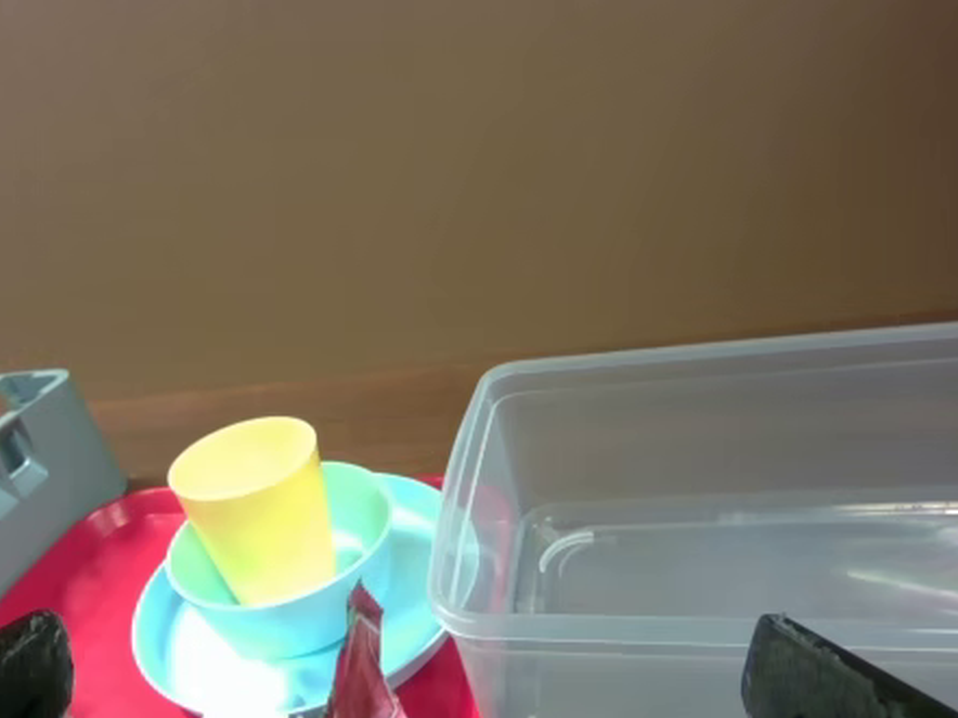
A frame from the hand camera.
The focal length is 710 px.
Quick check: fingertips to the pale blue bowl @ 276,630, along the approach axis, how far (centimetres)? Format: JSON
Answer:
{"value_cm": 17.0}
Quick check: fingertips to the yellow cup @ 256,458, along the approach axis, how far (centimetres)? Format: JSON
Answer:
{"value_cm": 24.1}
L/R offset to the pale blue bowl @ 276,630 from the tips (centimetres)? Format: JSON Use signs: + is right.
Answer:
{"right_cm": -6.0}
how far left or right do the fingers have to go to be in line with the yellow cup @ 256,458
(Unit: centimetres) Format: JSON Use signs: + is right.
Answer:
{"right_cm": -7.9}
